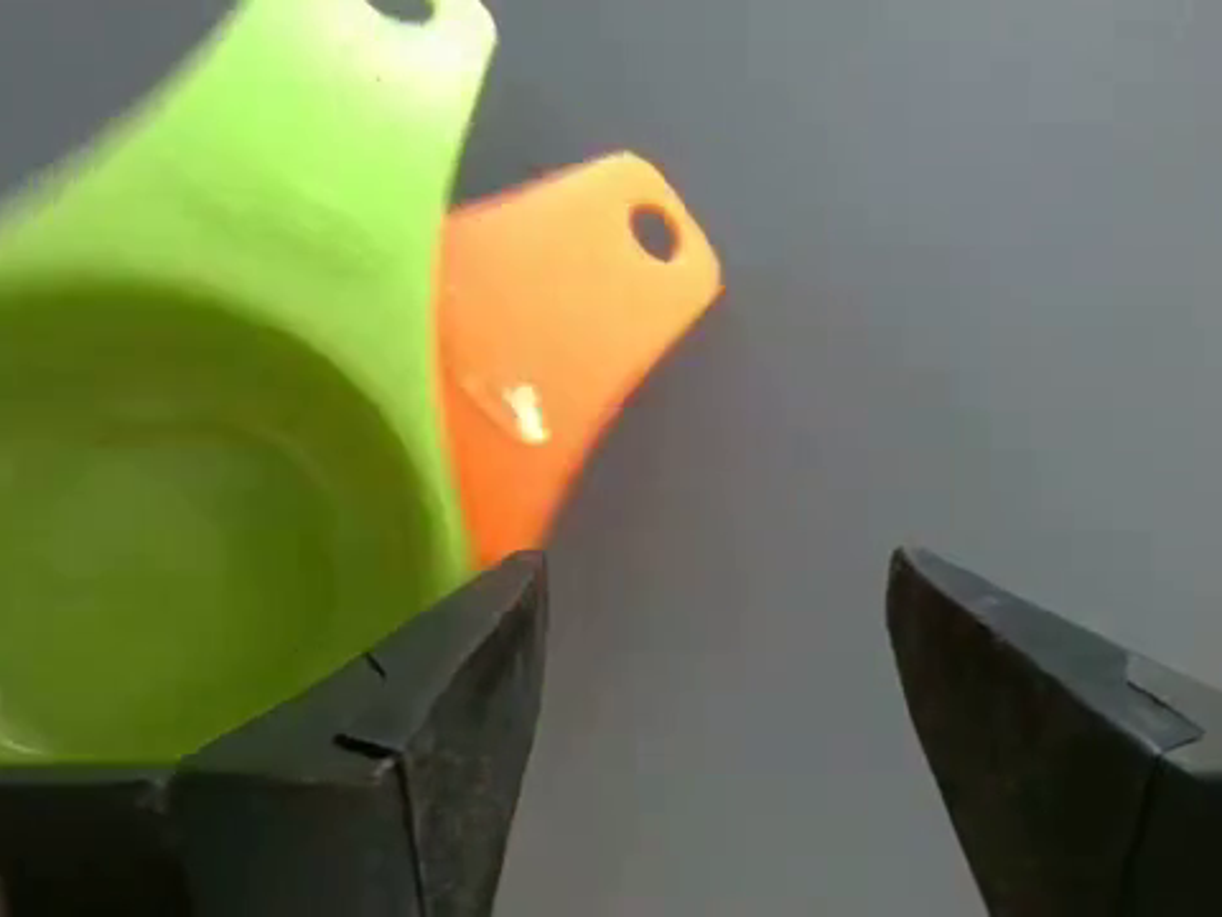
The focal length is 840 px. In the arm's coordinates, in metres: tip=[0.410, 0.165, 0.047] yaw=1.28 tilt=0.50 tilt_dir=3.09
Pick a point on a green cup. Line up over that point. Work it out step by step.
Green cup: at (131, 510)
Spot straight below the gripper: (749, 596)
Offset right in the image ≈ -0.081 m
Offset up in the image ≈ 0.012 m
Image right, in the arm's axes = (cos(yaw), sin(yaw)) = (cos(1.28), sin(1.28)) = (0.287, 0.958)
Image up, in the arm's axes = (-sin(yaw), cos(yaw)) = (-0.958, 0.287)
Move = offset right × image right + offset up × image up = -0.081 × (0.287, 0.958) + 0.012 × (-0.958, 0.287) = (-0.035, -0.074) m
Goal = tip + move = (0.410, 0.165) + (-0.035, -0.074) = (0.375, 0.091) m
Distance to move = √((-0.035)² + (-0.074)²) = 0.082 m
Lined up before moving (within 0.02 m)? 0.082 ≥ 0.02, so no
